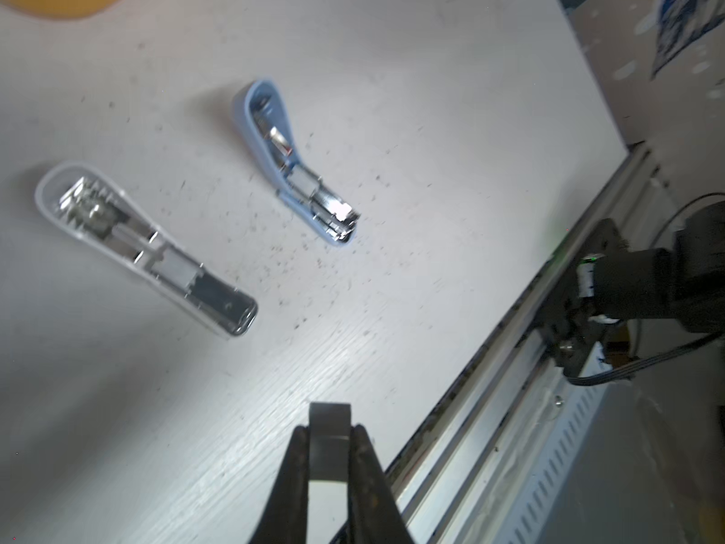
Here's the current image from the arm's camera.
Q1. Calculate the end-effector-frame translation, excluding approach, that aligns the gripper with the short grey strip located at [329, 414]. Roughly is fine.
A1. 0.00 metres right, 0.01 metres up.

